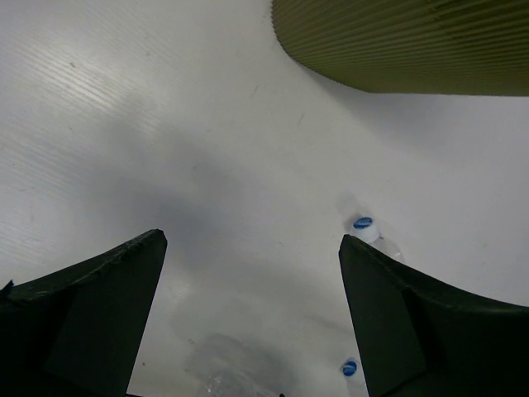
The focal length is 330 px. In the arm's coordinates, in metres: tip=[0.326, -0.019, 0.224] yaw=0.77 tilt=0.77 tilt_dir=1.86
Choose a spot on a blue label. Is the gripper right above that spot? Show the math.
Blue label: pixel (364, 222)
Going straight down, the gripper lands at: (177, 177)
Error right in the picture ≈ 0.221 m
Error up in the picture ≈ -0.065 m
Picture right, in the arm's axes = (cos(yaw), sin(yaw)) = (cos(0.77), sin(0.77)) = (0.718, 0.696)
Picture up, in the arm's axes = (-sin(yaw), cos(yaw)) = (-0.696, 0.718)
Move = error right × picture right + error up × picture up = 0.221 × (0.718, 0.696) + (-0.065) × (-0.696, 0.718) = (0.204, 0.107) m
Goal = tip + move = (0.326, -0.019) + (0.204, 0.107) = (0.530, 0.088) m
Length of the move = √(0.204² + 0.107²) = 0.230 m
Lined up (within 0.02 m)? 0.230 ≥ 0.02, so no
